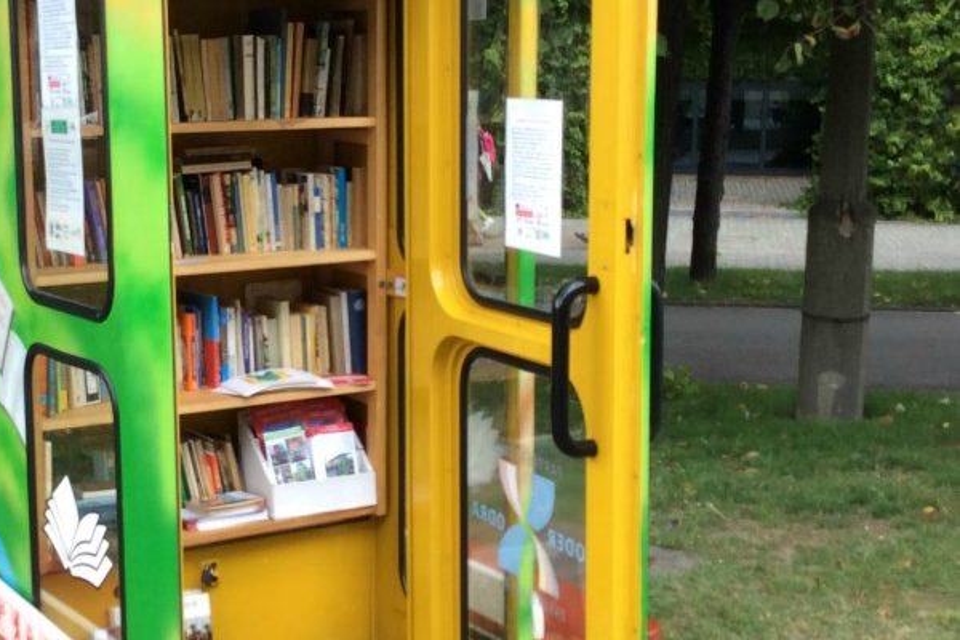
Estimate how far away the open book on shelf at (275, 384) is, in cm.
421.9
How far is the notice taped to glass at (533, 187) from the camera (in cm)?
308.0
